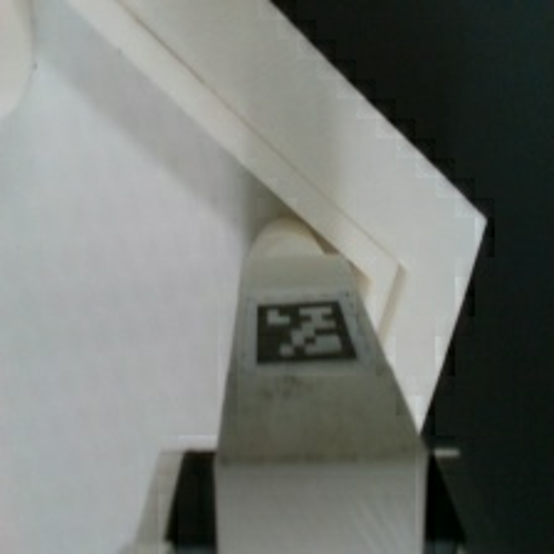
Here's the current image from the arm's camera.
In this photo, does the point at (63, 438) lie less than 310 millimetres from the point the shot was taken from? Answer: Yes.
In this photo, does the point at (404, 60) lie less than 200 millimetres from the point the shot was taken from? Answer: Yes.
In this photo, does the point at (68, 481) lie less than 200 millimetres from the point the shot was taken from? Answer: Yes.
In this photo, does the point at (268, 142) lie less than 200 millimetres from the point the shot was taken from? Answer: Yes.
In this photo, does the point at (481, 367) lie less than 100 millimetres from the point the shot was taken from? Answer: No.
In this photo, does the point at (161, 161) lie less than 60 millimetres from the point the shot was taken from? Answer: No.
